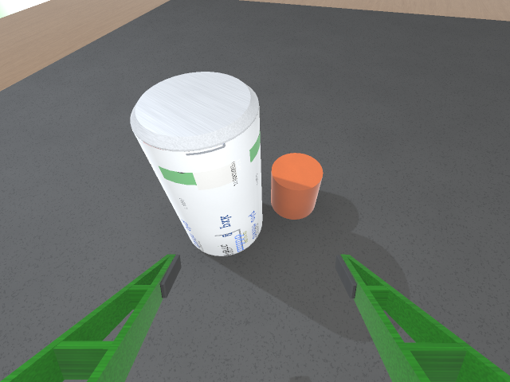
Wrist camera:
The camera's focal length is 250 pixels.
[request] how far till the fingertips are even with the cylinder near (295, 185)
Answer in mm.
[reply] 83 mm
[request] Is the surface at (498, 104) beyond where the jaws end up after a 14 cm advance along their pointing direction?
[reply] yes
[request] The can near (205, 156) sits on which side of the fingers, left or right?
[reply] left
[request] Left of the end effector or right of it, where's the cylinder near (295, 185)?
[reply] right
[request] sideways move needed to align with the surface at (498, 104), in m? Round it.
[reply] 0.31 m right
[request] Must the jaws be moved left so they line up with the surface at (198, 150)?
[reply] yes
